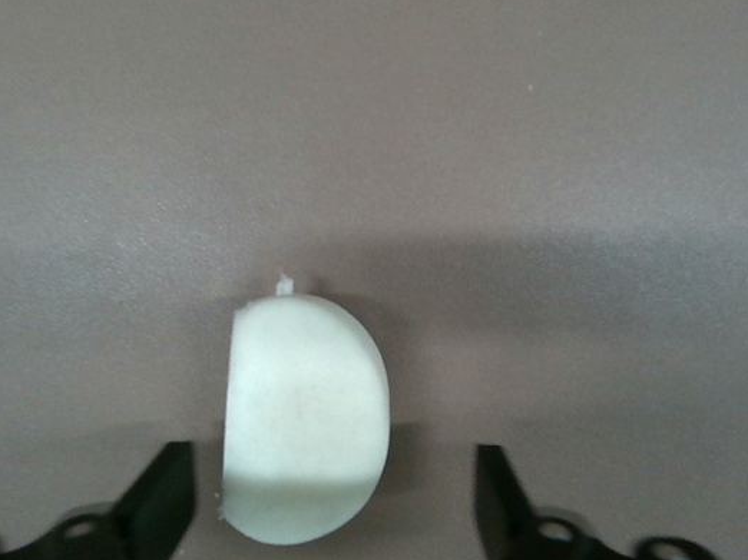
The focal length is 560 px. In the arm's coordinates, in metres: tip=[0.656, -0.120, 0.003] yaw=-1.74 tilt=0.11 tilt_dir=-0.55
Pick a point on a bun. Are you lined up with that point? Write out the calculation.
Bun: at (305, 417)
Spot straight below the gripper: (333, 483)
Error right in the picture ≈ -0.006 m
Error up in the picture ≈ 0.025 m
Picture right, in the arm's axes = (cos(yaw), sin(yaw)) = (cos(-1.74), sin(-1.74)) = (-0.168, -0.986)
Picture up, in the arm's axes = (-sin(yaw), cos(yaw)) = (0.986, -0.168)
Move = error right × picture right + error up × picture up = -0.006 × (-0.168, -0.986) + 0.025 × (0.986, -0.168) = (0.026, 0.002) m
Goal = tip + move = (0.656, -0.120) + (0.026, 0.002) = (0.682, -0.118) m
Distance to move = √(0.026² + 0.002²) = 0.026 m
Lined up (within 0.02 m)? 0.026 ≥ 0.02, so no
